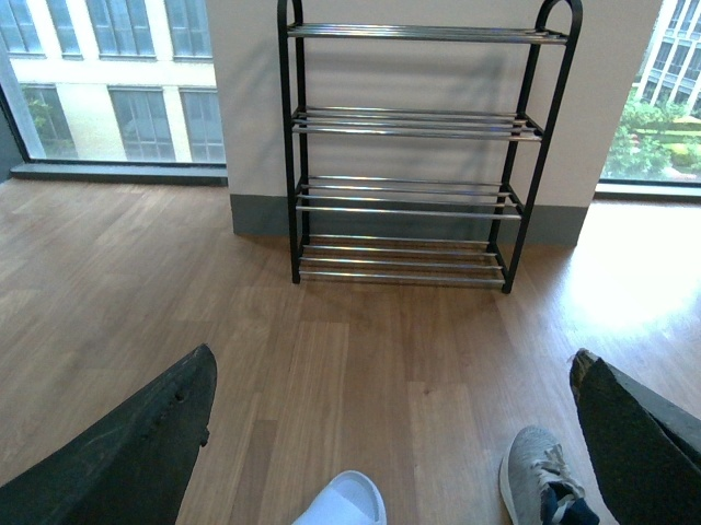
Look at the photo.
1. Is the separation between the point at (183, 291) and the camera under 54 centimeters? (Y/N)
N
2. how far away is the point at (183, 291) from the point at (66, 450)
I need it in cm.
97.2 centimeters
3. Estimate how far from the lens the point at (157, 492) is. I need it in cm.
7.6 centimeters
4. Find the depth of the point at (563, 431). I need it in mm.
668 millimeters
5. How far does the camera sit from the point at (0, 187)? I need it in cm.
151.1 centimeters
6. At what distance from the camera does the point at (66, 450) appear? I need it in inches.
2.6 inches
